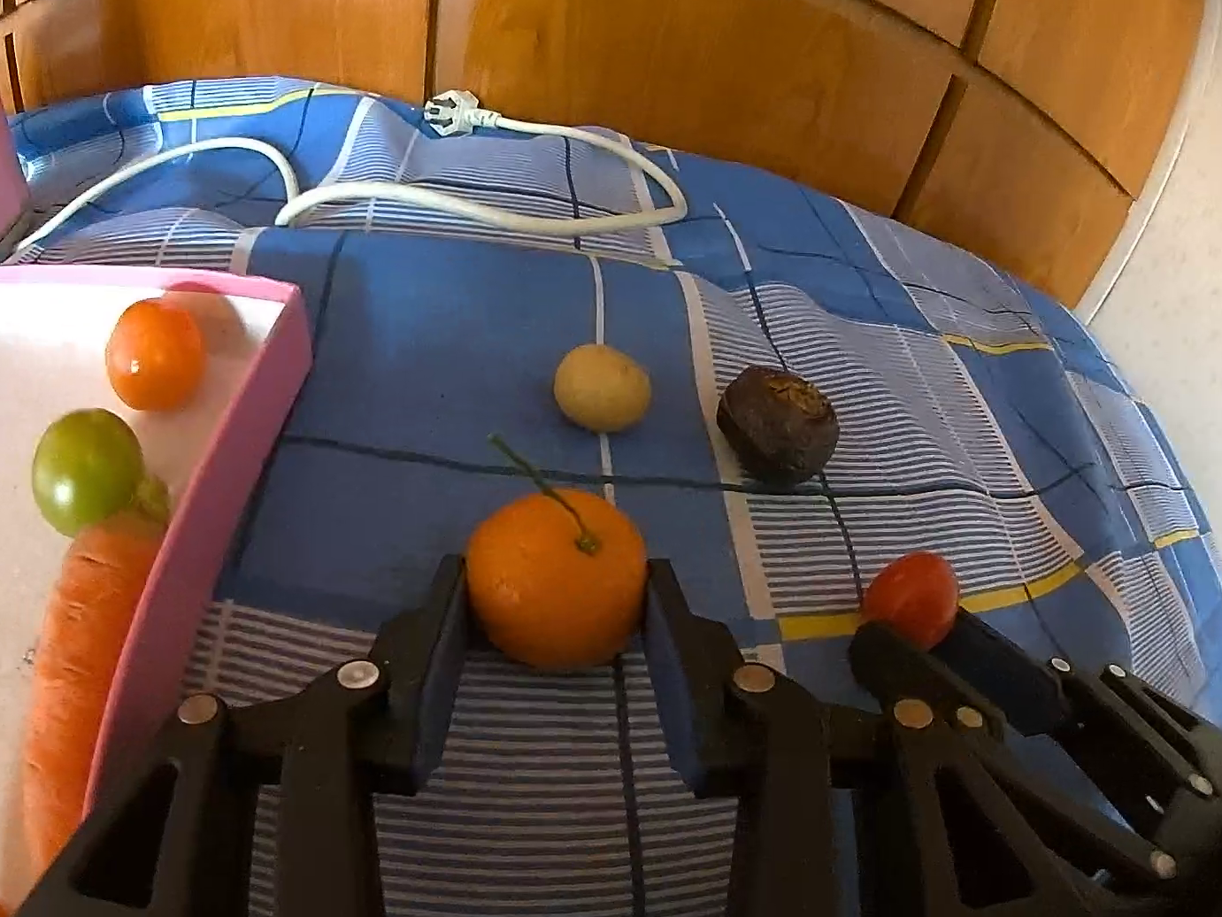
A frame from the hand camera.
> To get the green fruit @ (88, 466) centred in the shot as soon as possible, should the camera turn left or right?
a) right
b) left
b) left
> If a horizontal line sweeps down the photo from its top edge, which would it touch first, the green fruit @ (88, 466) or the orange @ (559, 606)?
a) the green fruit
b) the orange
a) the green fruit
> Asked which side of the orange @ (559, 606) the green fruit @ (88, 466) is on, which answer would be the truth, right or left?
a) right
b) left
b) left
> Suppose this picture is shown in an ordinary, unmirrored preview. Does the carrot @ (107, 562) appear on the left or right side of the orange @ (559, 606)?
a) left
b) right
a) left
